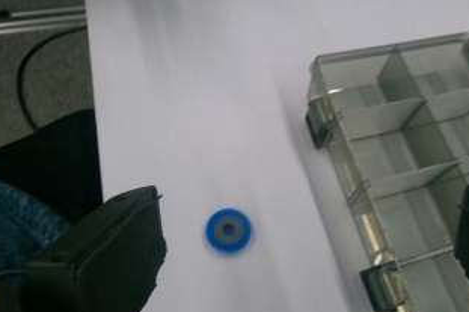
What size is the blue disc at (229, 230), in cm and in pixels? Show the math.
Actual size ≈ 2.8 cm
Endpoints: (209, 220), (248, 240)
Size in pixels = √((248 - 209)² + (240 - 220)²) = 44 px
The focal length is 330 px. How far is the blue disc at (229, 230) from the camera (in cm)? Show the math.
Distance from the camera = focal length × actual size / size in pixels = 330 × 2.8 / 44 = 21.0 cm
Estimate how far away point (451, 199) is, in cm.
22.0
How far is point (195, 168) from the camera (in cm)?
23.2
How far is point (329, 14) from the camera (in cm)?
30.3
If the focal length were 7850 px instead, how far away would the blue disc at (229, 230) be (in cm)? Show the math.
Distance from the camera = focal length × actual size / size in pixels = 7850 × 2.8 / 44 = 499.5 cm
